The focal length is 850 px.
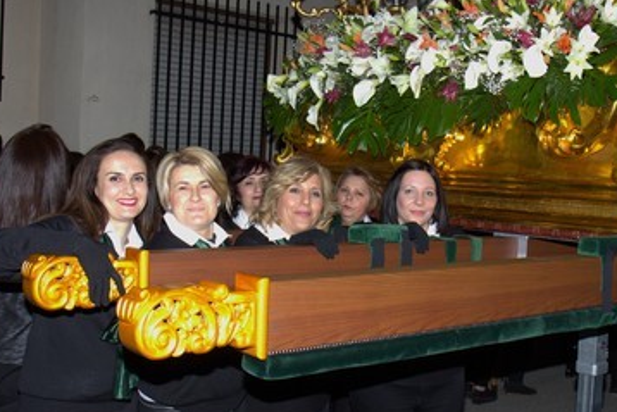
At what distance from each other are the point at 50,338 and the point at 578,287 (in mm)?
1628

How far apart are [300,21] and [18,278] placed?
7.94 meters

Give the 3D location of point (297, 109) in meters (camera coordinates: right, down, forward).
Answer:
(-0.06, -0.51, 4.51)

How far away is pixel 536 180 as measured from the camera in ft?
10.8

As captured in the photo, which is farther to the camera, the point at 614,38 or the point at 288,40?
the point at 288,40

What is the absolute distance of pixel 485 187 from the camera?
355cm

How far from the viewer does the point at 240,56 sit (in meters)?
10.5

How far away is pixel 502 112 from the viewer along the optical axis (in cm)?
334

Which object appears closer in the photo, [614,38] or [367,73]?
[614,38]

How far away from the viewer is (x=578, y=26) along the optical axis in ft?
10.2

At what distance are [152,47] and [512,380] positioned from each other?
208 inches

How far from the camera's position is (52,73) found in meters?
9.04

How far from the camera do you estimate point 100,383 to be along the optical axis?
2.61 metres

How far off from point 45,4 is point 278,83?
5.39 meters

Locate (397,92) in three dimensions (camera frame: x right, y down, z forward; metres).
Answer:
(0.39, -0.49, 3.67)

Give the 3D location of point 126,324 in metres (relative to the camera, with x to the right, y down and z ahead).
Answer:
(-0.35, 0.23, 1.65)

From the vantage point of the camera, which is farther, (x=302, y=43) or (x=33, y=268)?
(x=302, y=43)

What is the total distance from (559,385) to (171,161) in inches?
193

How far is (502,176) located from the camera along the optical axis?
11.5ft

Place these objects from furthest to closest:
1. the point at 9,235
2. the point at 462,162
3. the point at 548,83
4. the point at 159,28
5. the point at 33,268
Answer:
the point at 159,28 → the point at 462,162 → the point at 548,83 → the point at 9,235 → the point at 33,268

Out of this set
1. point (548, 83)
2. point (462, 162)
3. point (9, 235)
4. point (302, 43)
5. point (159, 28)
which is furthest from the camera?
point (159, 28)

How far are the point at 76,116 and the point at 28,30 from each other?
3.79 ft

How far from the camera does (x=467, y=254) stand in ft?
9.72
